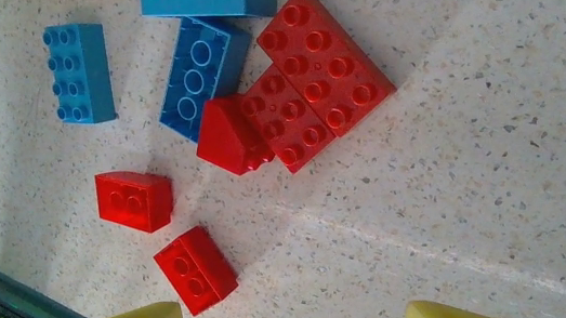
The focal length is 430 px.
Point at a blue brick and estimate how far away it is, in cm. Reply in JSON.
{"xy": [79, 66], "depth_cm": 26.8}
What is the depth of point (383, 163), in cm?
21.4
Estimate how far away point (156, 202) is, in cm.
27.2
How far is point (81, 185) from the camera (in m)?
0.328
